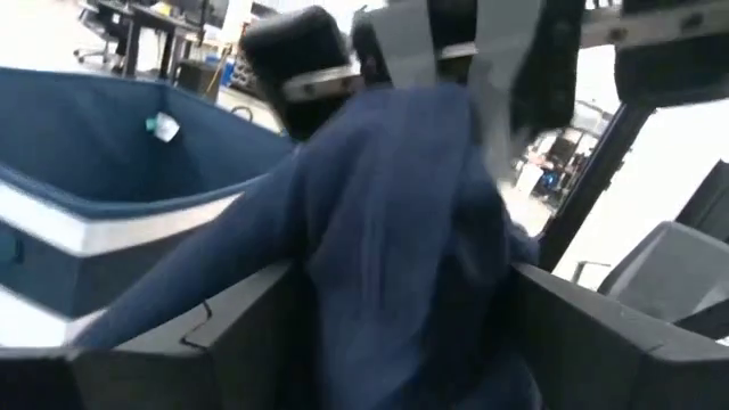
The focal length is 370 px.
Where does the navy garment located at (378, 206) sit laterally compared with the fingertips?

0.3 inches to the left

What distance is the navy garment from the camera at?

around 3.4 inches

